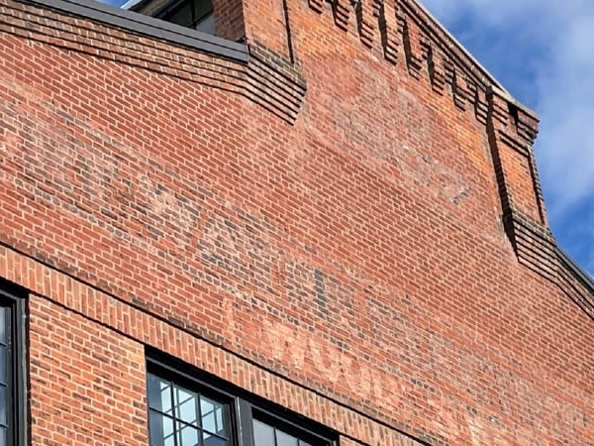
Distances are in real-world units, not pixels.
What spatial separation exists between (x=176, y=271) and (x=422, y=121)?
18.5ft

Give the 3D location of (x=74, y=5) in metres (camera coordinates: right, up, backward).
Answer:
(-1.93, 1.89, -15.17)

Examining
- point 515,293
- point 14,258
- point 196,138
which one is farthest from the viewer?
point 515,293

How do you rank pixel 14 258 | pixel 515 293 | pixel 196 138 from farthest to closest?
1. pixel 515 293
2. pixel 196 138
3. pixel 14 258

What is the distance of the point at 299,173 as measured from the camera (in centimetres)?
1682

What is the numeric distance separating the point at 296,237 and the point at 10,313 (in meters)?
3.81

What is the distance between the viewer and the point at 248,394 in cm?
1456

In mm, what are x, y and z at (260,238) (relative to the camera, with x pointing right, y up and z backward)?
(-327, -139, -15727)

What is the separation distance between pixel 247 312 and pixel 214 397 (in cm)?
96

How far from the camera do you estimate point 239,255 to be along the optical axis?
15.3m

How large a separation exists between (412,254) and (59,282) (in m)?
5.26

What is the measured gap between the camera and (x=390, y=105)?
62.1 ft

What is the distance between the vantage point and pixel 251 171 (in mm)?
16201

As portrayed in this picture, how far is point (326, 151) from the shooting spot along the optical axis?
17415 millimetres

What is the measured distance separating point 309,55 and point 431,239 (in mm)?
2318

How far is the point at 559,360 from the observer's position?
1914 cm

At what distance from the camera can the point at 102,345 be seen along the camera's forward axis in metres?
13.4

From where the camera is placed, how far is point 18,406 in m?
12.6

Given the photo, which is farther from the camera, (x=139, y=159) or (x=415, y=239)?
(x=415, y=239)

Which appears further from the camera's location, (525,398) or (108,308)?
(525,398)

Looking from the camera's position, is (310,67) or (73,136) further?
(310,67)

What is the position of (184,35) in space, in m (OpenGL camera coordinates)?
(-1.05, 1.76, -16.25)

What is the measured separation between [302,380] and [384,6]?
607 cm
